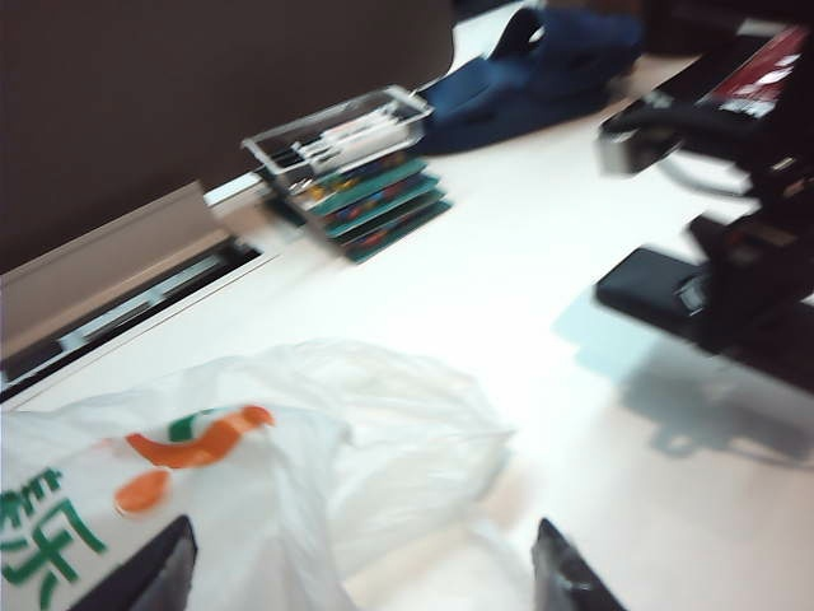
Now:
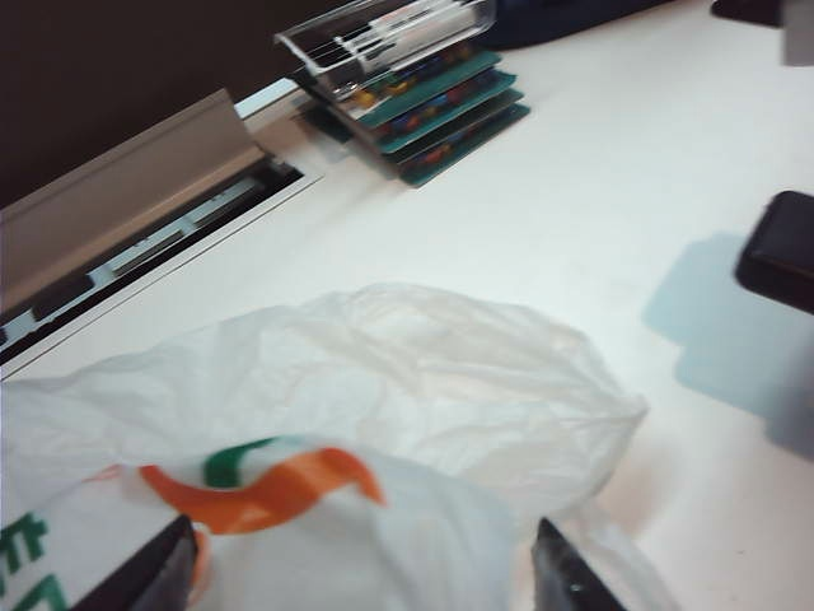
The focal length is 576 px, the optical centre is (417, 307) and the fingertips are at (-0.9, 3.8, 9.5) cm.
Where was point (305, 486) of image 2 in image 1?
[234, 431]
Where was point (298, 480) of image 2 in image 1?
[228, 427]
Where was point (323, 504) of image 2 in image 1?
[244, 440]
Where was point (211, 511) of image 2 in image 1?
[174, 457]
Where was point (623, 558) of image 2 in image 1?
[493, 542]
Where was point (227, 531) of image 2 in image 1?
[183, 467]
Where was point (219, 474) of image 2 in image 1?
[179, 431]
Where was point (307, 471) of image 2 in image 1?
[234, 422]
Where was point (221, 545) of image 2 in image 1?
[179, 476]
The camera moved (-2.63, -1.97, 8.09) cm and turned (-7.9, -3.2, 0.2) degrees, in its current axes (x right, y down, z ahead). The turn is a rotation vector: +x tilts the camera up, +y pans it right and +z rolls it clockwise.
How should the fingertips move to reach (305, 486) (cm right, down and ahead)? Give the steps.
Match in image 1: (234, 431)
Lens distortion: small
With the camera's turn undone = (234, 431) rotated by (7.9, 3.2, -0.2) degrees = (272, 349)
Parallax in y = 349 - 486 = -137 px
Pixels from centre = 349 - 307 = 42 px
Depth = (focal length · move down - pixels from centre · move ahead) / parallax = (576 · (-1.97) - 42 · 8.09) / (-137) = (-1134.72 - 339.78) / (-137) = -1474.5 / (-137) = 10.8 cm
Right of the camera = (x - centre x) · depth / focal length = (305 - 417) · 10.8 / 576 = -2.1 cm
Down from the camera = (y - centre y) · depth / focal length = (486 - 307) · 10.8 / 576 = 3.4 cm
From the fingertips = (right, down, depth) - fingertips = (-2.1, 3.4, 10.8) - (-0.9, 3.8, 9.5) = (-1.2, -0.4, 1.3) cm
Between the fingers? maybe
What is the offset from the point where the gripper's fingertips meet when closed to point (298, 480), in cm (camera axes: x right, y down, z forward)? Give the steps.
Match in image 1: (228, 427)
Lens distortion: small
With the camera's turn undone = (228, 427) rotated by (7.9, 3.2, -0.2) degrees = (266, 345)
Parallax in y = 345 - 480 = -135 px
Pixels from centre = 345 - 307 = 38 px
Depth = (focal length · move down - pixels from centre · move ahead) / parallax = (576 · (-1.97) - 38 · 8.09) / (-135) = (-1134.72 - 307.42) / (-135) = -1442.14 / (-135) = 10.7 cm
Right of the camera = (x - centre x) · depth / focal length = (298 - 417) · 10.7 / 576 = -2.2 cm
Down from the camera = (y - centre y) · depth / focal length = (480 - 307) · 10.7 / 576 = 3.2 cm
From the fingertips = (right, down, depth) - fingertips = (-2.2, 3.2, 10.7) - (-0.9, 3.8, 9.5) = (-1.3, -0.6, 1.2) cm
Between the fingers? maybe
